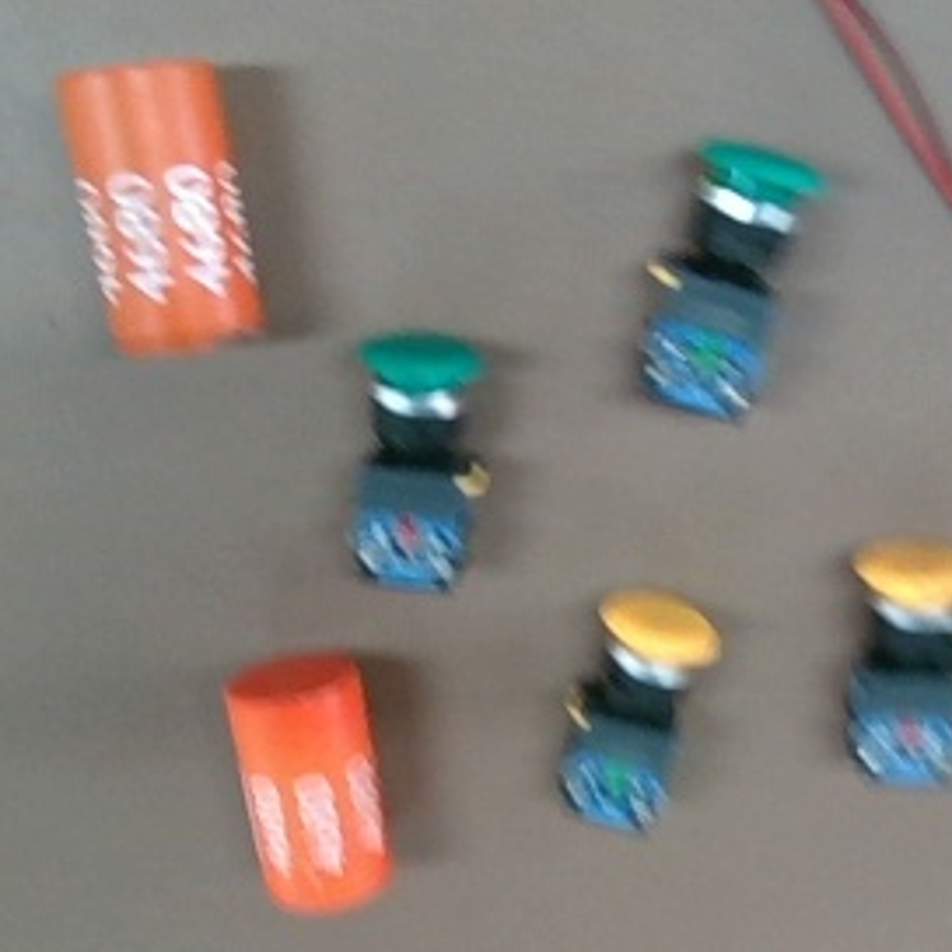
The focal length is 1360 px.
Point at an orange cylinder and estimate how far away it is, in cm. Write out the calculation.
Location: (152, 138)
Edges: (134, 63), (190, 351)
Apparent size = √((190 − 134)² + (351 − 63)²) = 293 px
True size ≈ 8.1 cm
Distance = focal length × true size / apparent size = 1360 × 8.1 / 293 = 37.6 cm
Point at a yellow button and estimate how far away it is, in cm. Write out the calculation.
Location: (663, 628)
Edges: (599, 608), (719, 648)
Apparent size = √((719 − 599)² + (648 − 608)²) = 126 px
True size ≈ 4.2 cm
Distance = focal length × true size / apparent size = 1360 × 4.2 / 126 = 45.3 cm
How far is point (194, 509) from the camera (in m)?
0.469
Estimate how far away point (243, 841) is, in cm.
51.9
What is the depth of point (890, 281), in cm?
43.0
